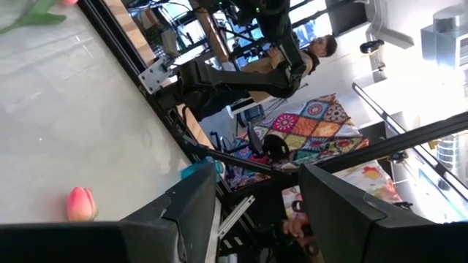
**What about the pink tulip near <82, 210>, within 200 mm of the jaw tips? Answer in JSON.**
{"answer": false}

